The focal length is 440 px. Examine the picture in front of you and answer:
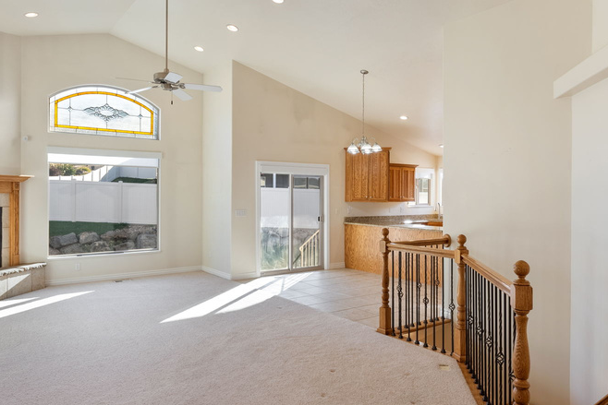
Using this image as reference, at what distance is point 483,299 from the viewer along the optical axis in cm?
342

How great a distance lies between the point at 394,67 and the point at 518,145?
7.90ft

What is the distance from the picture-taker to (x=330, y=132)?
8.50 metres

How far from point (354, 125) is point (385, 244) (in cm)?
463

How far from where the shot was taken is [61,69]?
22.7 ft

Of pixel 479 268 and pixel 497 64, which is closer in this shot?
pixel 479 268

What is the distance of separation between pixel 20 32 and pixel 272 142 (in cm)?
412

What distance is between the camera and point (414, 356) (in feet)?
12.7

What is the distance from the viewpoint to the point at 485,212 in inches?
190

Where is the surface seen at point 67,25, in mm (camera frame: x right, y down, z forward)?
(-3520, -2644, 6552)

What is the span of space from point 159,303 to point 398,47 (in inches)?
181

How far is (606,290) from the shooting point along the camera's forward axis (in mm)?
3644

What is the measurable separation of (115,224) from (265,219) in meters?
2.56

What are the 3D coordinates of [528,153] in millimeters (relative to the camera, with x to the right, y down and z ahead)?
(2239, -488, 4423)

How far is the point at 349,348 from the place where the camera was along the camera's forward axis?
13.6 ft

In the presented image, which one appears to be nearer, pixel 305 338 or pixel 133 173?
pixel 305 338

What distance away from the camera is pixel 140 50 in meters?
7.69

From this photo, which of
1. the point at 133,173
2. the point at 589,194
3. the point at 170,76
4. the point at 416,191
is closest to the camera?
the point at 589,194

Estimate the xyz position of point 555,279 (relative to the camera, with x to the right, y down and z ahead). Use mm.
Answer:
(2377, 732, 4212)

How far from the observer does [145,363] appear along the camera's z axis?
3.79 meters

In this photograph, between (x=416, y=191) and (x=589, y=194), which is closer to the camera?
(x=589, y=194)

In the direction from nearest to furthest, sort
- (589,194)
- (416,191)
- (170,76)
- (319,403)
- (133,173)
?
(319,403)
(589,194)
(170,76)
(133,173)
(416,191)

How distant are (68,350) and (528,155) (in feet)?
15.8
